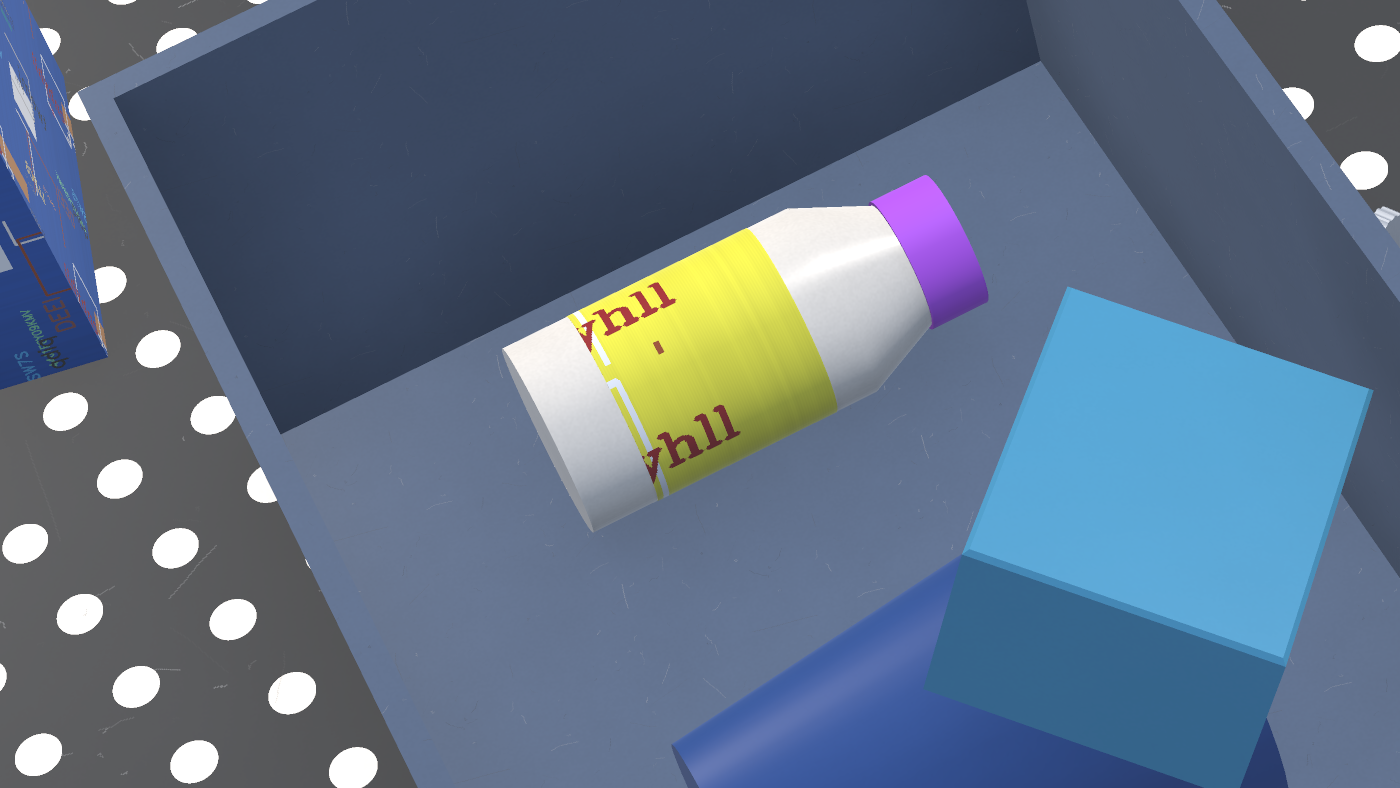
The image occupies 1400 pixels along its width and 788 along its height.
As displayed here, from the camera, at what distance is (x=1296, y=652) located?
2.990 feet

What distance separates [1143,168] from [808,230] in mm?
75

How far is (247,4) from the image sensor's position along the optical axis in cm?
108.2

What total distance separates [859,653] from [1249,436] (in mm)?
91

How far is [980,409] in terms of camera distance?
37.92 inches

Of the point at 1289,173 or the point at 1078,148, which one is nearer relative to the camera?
the point at 1289,173

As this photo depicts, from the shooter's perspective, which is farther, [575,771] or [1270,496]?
[575,771]

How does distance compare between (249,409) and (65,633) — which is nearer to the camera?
(249,409)

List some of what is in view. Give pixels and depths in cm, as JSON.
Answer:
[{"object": "bottle", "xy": [740, 345], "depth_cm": 93.8}]

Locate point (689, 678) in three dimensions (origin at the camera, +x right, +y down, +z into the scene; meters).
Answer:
(-0.002, 0.059, 0.939)

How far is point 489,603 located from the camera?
0.96 m

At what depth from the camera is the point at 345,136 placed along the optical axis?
0.94m

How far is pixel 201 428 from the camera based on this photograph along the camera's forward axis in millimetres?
1009

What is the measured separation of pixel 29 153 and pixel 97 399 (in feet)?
0.19

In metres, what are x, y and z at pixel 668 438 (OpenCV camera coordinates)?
(-0.006, 0.009, 0.938)

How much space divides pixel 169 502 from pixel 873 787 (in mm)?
223

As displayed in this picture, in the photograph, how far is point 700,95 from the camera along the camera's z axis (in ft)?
3.21

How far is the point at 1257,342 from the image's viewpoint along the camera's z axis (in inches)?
36.98
